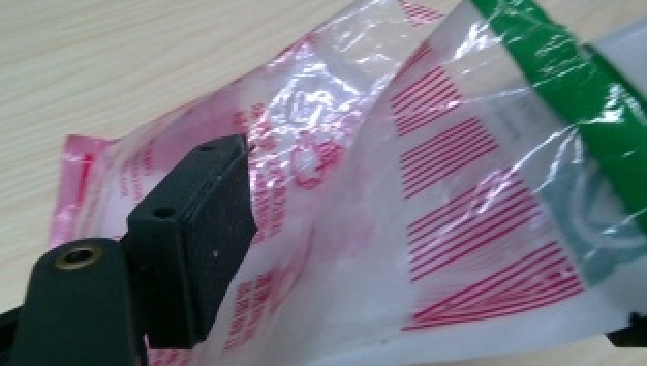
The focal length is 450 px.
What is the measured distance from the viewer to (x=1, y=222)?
0.218 meters

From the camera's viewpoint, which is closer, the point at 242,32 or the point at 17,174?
the point at 17,174

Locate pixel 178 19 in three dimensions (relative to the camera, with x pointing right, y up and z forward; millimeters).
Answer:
(-95, 108, 300)

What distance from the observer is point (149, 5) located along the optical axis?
31.2 cm

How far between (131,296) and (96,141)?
7.68 inches

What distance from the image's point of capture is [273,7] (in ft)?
0.991

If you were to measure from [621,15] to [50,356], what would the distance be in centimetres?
34.2

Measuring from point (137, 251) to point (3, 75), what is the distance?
0.875 feet

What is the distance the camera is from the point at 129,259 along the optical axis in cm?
7.7

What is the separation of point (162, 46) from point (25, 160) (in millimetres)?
100

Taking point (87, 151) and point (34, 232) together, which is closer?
point (34, 232)

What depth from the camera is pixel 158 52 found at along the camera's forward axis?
281 mm

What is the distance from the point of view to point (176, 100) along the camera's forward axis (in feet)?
0.839

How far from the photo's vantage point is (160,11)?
0.306m

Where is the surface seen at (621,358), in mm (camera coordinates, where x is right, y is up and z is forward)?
(111, -66, 159)

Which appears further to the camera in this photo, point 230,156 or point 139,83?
point 139,83

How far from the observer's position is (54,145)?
0.795ft
